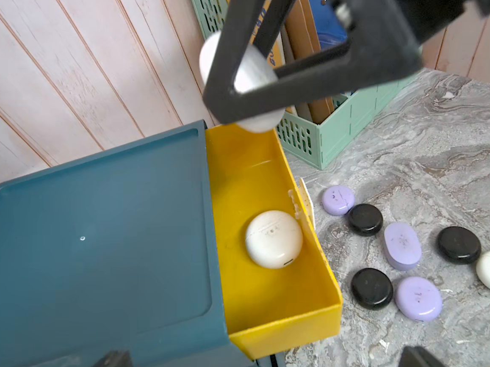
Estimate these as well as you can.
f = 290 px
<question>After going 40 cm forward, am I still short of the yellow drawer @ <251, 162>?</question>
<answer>No.</answer>
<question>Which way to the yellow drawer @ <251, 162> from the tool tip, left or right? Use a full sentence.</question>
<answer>To line up with the yellow drawer @ <251, 162>, the gripper must shift left.</answer>
